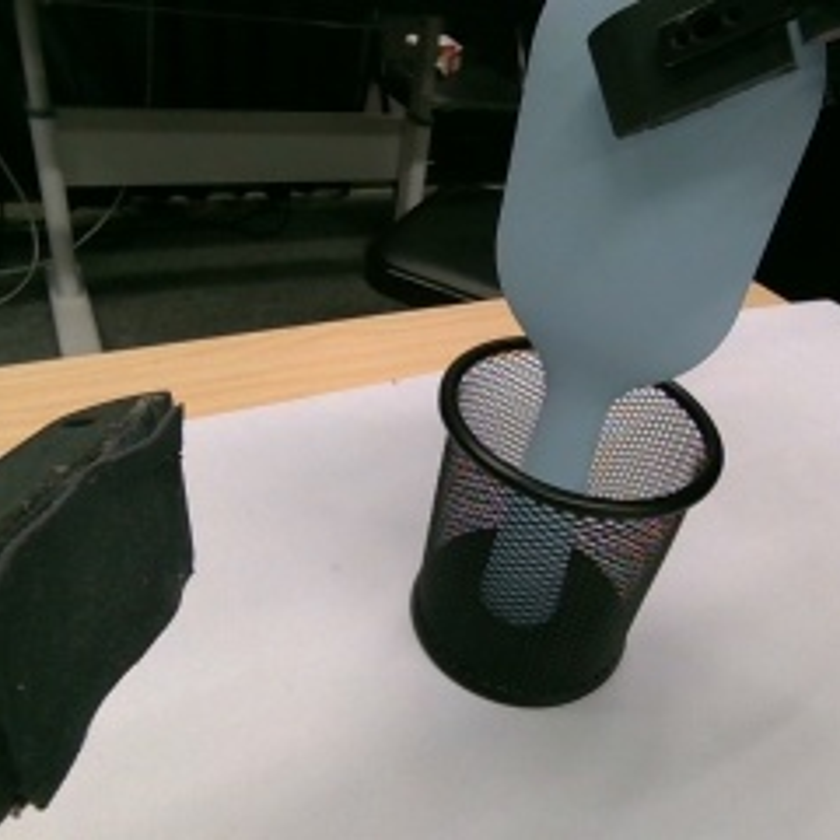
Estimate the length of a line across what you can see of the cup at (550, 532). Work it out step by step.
True span ≈ 7.2 cm
Endpoints: (436, 499), (658, 564)
Span in pixels = √((658 - 436)² + (564 - 499)²) = 231 px
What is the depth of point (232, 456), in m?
0.339
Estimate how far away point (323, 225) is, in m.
2.096
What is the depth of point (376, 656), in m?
0.269
